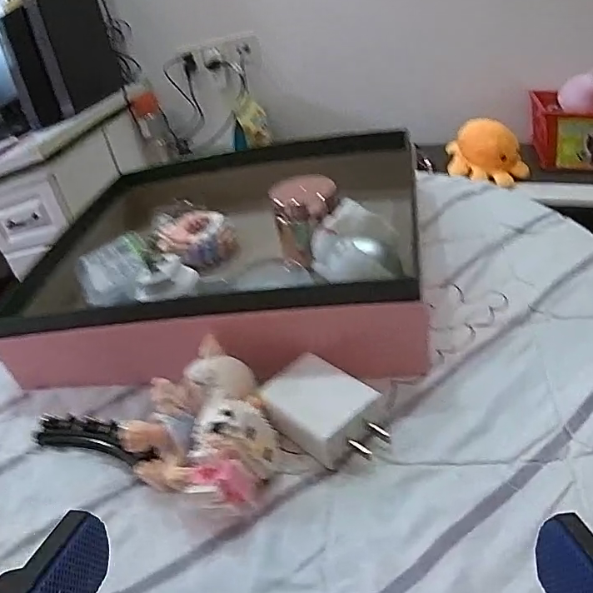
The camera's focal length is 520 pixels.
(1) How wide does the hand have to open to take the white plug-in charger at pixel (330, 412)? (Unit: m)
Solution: 0.06 metres
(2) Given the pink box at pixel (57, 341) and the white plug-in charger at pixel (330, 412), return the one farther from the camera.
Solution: The pink box
